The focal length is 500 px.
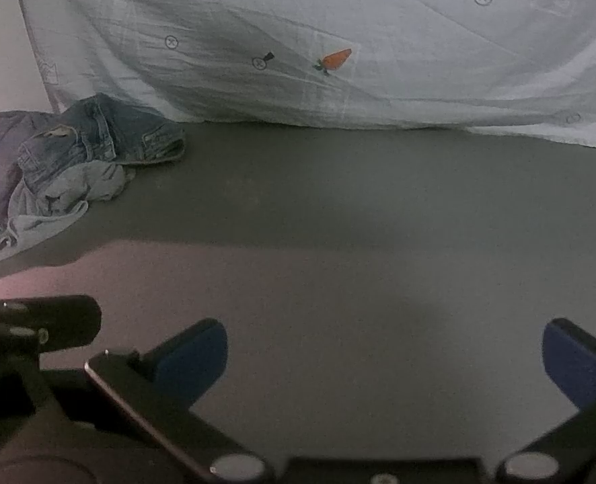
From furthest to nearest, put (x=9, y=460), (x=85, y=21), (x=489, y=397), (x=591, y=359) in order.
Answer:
(x=85, y=21), (x=489, y=397), (x=591, y=359), (x=9, y=460)

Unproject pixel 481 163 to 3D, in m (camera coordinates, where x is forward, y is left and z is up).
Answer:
(0.764, -0.296, 0.127)

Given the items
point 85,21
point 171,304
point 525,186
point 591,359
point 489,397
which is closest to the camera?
point 591,359

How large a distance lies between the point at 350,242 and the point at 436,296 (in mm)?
139

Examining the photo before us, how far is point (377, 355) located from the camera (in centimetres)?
45.4

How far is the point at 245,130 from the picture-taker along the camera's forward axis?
93.4 cm

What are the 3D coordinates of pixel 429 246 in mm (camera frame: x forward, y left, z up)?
(588, -158, -6)

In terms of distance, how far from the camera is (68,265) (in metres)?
0.605

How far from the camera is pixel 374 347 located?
18.22 inches

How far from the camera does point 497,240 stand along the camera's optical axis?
58.3 cm

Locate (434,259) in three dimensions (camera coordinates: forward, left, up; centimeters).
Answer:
(56.7, -15.8, -2.1)

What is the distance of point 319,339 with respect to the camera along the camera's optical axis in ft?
1.572

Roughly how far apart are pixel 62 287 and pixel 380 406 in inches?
15.85

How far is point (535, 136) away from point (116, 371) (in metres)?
0.877

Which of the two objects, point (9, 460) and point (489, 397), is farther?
point (489, 397)

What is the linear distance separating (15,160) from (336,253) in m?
0.548

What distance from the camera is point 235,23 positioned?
812 millimetres

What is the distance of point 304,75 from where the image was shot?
0.829 metres

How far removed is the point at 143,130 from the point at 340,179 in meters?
0.393

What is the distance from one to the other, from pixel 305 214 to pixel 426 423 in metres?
0.353

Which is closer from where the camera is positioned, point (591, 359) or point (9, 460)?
point (9, 460)

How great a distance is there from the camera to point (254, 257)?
1.960ft

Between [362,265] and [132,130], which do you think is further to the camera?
[132,130]
